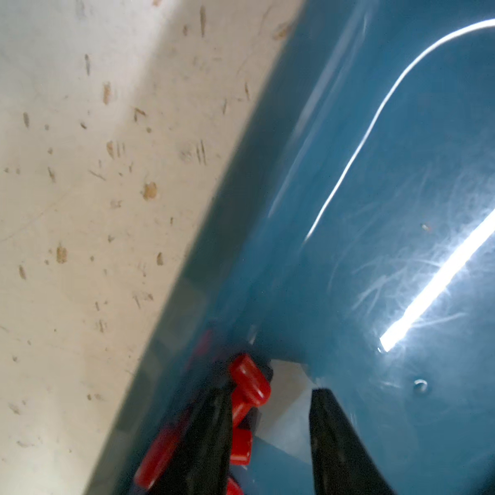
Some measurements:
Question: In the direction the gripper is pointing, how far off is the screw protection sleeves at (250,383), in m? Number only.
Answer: 0.007

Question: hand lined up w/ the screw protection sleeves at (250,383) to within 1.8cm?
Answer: yep

